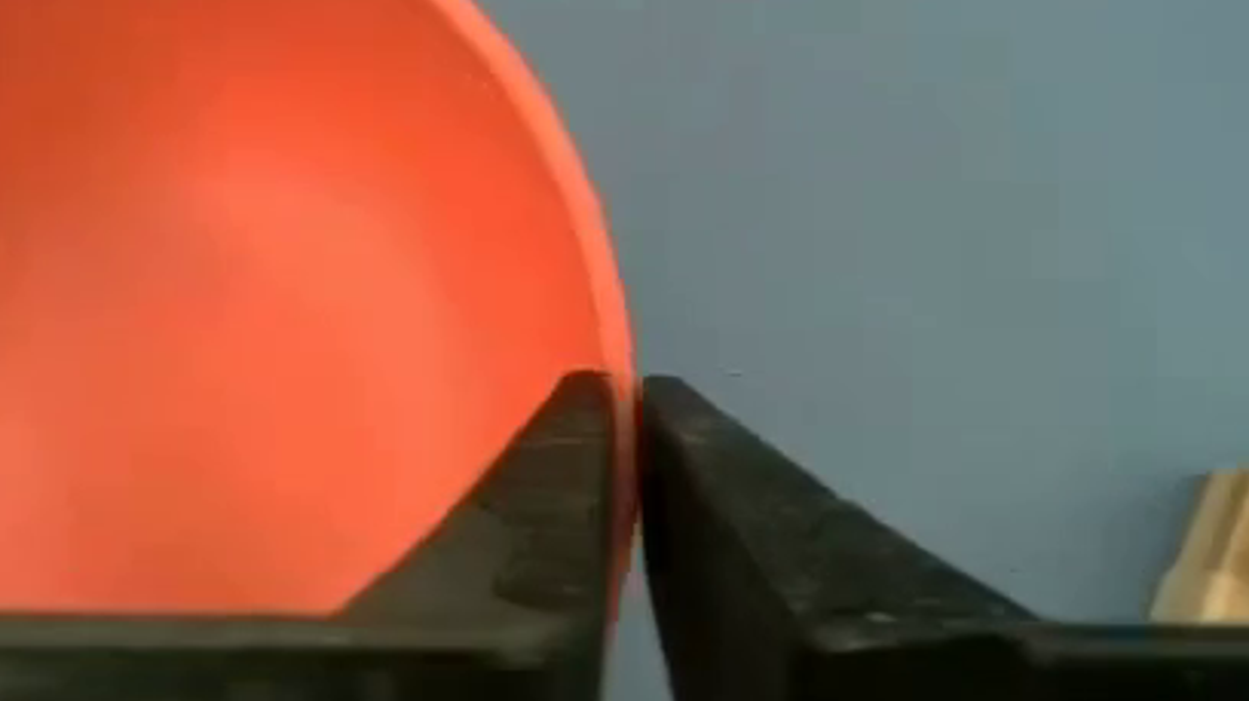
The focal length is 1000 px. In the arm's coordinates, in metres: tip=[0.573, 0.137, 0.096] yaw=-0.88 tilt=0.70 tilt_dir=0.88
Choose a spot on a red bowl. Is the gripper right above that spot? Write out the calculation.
Red bowl: pixel (81, 286)
Where the gripper would land: (647, 485)
Offset right in the picture ~ -0.084 m
Offset up in the picture ~ 0.025 m
Picture right, in the arm's axes = (cos(yaw), sin(yaw)) = (cos(-0.88), sin(-0.88)) = (0.637, -0.771)
Picture up, in the arm's axes = (-sin(yaw), cos(yaw)) = (0.771, 0.637)
Move = offset right * picture right + offset up * picture up = -0.084 * (0.637, -0.771) + 0.025 * (0.771, 0.637) = (-0.034, 0.081) m
Target = tip + move = (0.573, 0.137) + (-0.034, 0.081) = (0.539, 0.218) m
Distance to move = sqrt((-0.034)**2 + 0.081**2) = 0.088 m
Lined up (within 0.02 m)? 0.088 >= 0.02, so no
